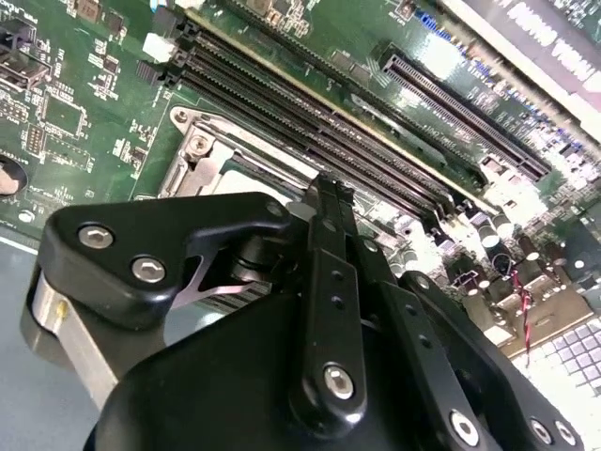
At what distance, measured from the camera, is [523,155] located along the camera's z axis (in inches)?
6.11

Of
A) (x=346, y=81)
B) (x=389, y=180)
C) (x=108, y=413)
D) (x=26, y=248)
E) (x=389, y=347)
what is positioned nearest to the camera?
(x=108, y=413)

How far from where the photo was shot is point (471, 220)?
0.166 m

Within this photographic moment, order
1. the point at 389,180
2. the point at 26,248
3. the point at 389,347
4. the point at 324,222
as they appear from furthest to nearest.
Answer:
the point at 26,248, the point at 389,180, the point at 324,222, the point at 389,347

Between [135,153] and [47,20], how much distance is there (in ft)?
0.194

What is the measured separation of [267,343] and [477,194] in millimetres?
113

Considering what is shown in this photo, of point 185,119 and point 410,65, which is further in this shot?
point 185,119

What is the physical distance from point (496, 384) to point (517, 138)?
0.383 ft

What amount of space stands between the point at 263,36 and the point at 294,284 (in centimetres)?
8.7

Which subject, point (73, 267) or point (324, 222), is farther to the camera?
point (324, 222)

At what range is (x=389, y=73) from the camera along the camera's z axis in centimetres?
13.7

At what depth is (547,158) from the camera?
0.546 ft

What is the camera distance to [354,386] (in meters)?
0.063

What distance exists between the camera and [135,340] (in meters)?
0.069

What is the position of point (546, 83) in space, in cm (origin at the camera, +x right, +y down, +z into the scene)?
(5.3, -3.0, 7.9)

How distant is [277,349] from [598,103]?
8.7cm

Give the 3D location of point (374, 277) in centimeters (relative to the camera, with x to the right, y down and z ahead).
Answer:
(2.1, 1.5, 10.4)

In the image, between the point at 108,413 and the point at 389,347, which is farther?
the point at 389,347

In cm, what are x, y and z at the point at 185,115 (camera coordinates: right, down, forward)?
(-4.9, -4.7, 16.2)

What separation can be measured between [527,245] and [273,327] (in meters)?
0.169

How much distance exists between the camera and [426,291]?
11.2cm

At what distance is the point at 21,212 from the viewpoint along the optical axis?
0.201 metres

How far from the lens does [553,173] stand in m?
0.171
